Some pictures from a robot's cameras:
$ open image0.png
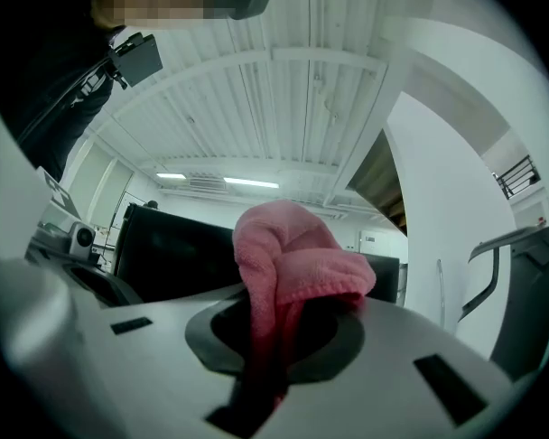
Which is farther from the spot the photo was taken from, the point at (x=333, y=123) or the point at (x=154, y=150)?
point at (x=154, y=150)
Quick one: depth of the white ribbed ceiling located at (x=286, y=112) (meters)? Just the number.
1.49
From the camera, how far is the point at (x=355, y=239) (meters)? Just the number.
3.39
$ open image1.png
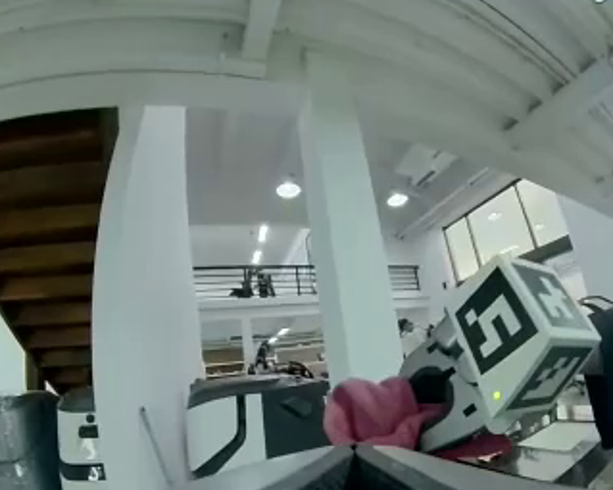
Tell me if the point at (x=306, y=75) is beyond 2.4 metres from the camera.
No
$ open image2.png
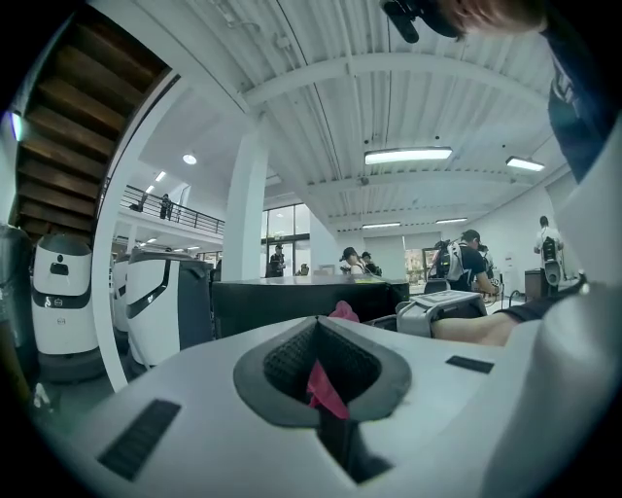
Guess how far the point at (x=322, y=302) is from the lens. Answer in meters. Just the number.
0.23
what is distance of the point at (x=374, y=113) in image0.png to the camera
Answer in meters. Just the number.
0.98
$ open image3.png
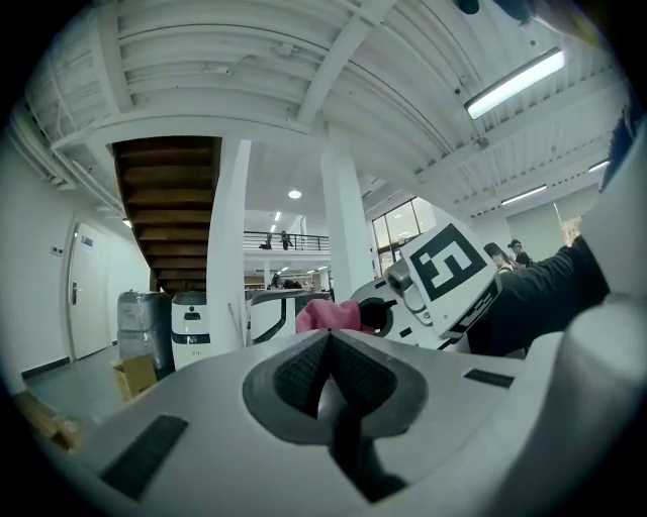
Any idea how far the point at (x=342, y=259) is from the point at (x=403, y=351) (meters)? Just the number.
1.02
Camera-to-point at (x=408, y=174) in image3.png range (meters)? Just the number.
1.94
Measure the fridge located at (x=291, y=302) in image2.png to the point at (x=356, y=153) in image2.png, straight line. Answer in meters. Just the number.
2.36
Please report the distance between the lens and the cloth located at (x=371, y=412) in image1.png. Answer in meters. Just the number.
0.21
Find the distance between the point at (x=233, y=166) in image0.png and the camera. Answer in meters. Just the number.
2.55
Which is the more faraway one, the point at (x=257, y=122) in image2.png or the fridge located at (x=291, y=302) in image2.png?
point at (x=257, y=122) in image2.png
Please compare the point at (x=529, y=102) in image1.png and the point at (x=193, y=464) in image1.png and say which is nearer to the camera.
point at (x=193, y=464) in image1.png
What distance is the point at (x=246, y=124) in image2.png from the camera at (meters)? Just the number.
1.17
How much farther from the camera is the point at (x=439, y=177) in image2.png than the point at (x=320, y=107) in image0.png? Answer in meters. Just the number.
0.80
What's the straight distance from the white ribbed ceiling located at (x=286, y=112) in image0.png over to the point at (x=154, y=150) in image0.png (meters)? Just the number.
3.41
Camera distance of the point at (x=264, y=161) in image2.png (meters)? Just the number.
1.35
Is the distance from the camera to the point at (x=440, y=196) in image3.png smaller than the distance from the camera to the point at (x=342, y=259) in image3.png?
No
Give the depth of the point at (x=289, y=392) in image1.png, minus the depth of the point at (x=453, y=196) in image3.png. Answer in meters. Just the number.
-1.48
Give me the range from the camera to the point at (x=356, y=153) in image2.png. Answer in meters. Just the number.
1.96
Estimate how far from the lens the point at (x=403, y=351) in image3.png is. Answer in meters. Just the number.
0.07
